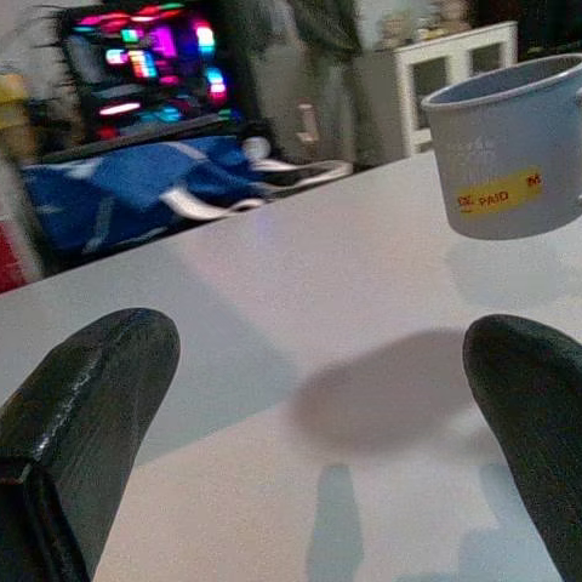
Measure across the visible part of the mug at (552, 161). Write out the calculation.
True size ≈ 9.9 cm
Edges: (530, 61), (567, 223)
Size in pixels = √((567 − 530)² + (223 − 61)²) = 166 px
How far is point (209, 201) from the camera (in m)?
0.826
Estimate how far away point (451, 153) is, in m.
0.278
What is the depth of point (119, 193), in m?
0.729
